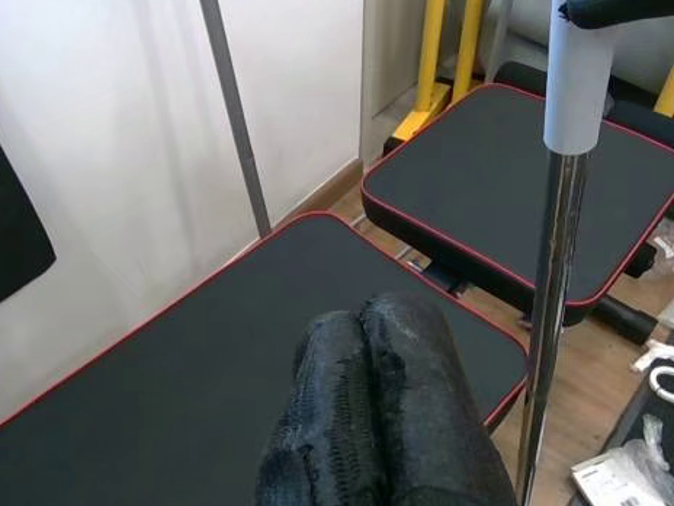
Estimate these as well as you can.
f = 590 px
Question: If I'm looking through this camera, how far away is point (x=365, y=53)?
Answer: 1145 mm

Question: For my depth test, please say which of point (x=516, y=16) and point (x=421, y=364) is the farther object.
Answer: Point (x=516, y=16)

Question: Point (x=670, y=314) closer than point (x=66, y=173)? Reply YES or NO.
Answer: NO

